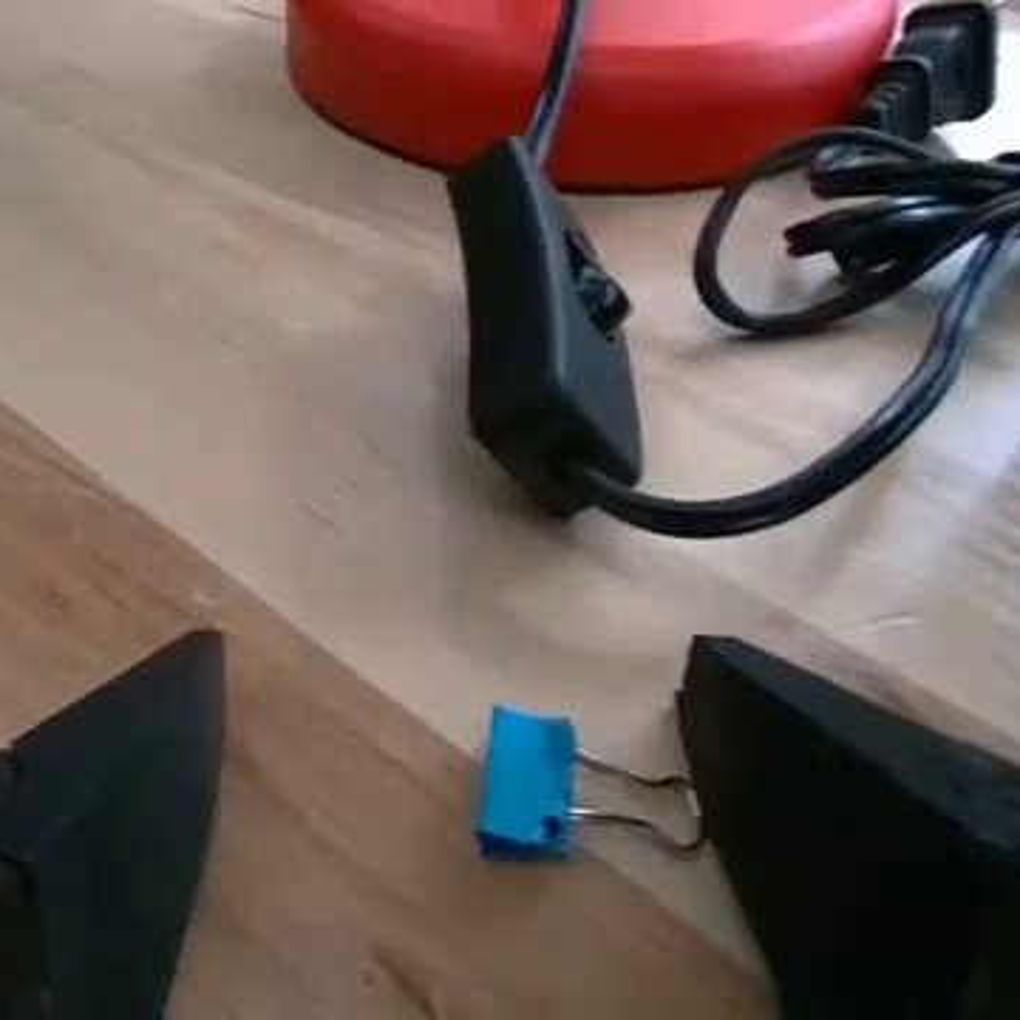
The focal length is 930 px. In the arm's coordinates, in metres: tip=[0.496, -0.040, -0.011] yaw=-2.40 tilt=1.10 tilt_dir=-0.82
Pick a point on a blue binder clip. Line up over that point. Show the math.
Blue binder clip: at (531, 811)
Going straight down, the gripper lands at: (463, 686)
Offset right in the picture ~ 0.006 m
Offset up in the picture ~ -0.017 m
Picture right, in the arm's axes = (cos(yaw), sin(yaw)) = (cos(-2.40), sin(-2.40)) = (-0.737, -0.675)
Picture up, in the arm's axes = (-sin(yaw), cos(yaw)) = (0.675, -0.737)
Move = offset right * picture right + offset up * picture up = 0.006 * (-0.737, -0.675) + (-0.017) * (0.675, -0.737) = (-0.016, 0.008) m
Goal = tip + move = (0.496, -0.040) + (-0.016, 0.008) = (0.480, -0.032) m
Length of the move = sqrt((-0.016)**2 + 0.008**2) = 0.018 m
Lined up before the move (within 0.02 m)? 0.018 < 0.02, so yes
